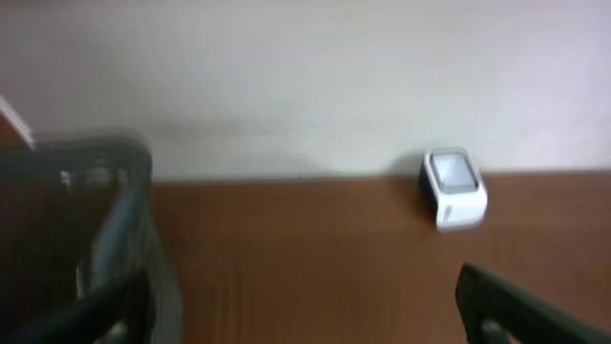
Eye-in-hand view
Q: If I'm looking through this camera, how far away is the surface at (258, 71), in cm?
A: 53.5 centimeters
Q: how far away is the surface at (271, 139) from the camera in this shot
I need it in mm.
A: 631 millimeters
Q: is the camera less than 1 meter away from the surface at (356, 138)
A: yes
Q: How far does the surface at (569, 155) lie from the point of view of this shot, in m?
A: 0.630 meters
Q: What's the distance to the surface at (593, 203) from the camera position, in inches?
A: 23.6 inches
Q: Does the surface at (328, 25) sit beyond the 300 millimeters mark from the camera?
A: yes
